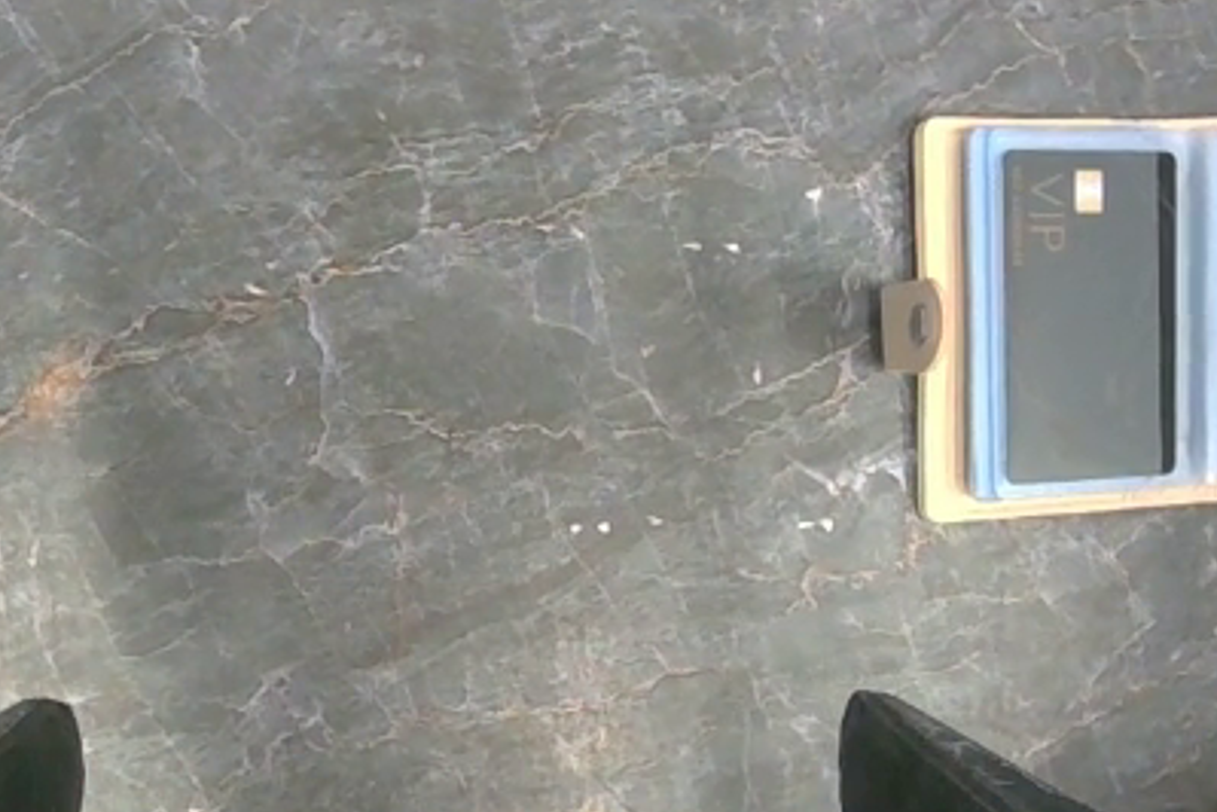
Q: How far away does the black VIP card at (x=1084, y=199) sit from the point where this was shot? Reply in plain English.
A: In this image, the depth of the black VIP card at (x=1084, y=199) is roughly 34.3 cm.
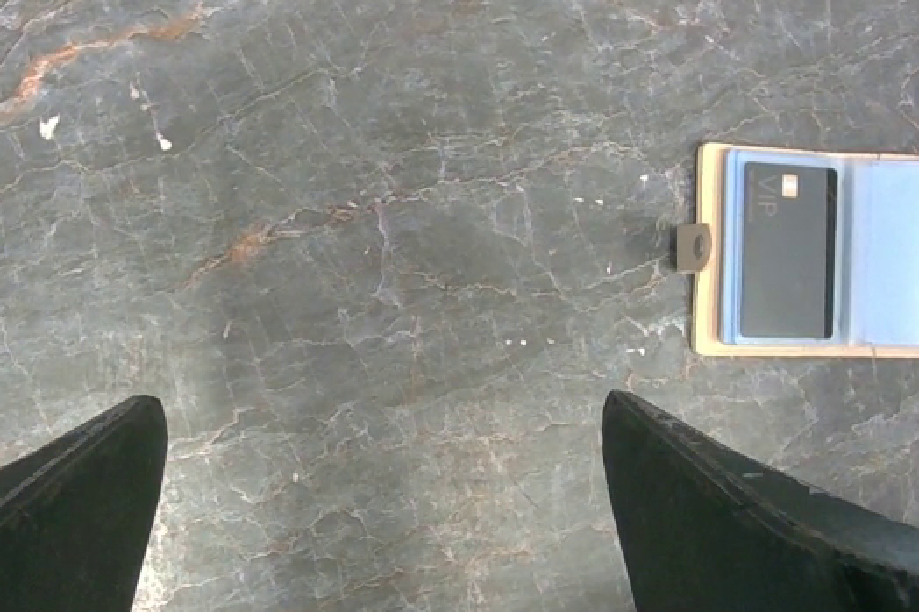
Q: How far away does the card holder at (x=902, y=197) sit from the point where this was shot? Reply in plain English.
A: In this image, the depth of the card holder at (x=902, y=197) is roughly 37.9 cm.
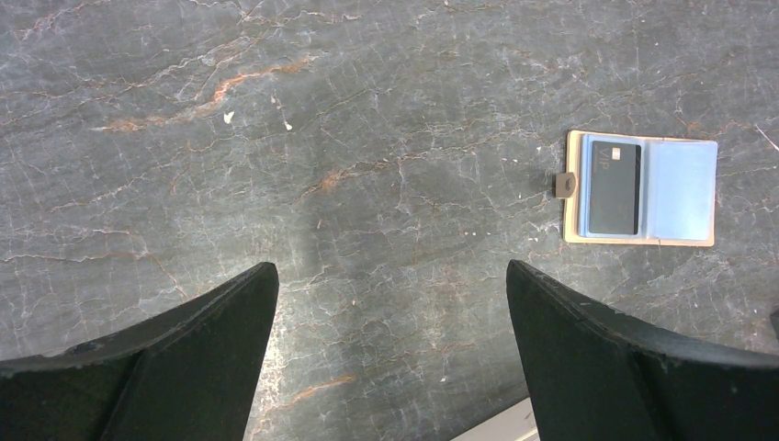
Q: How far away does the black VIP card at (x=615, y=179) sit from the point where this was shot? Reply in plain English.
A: In this image, the depth of the black VIP card at (x=615, y=179) is roughly 37.1 cm.
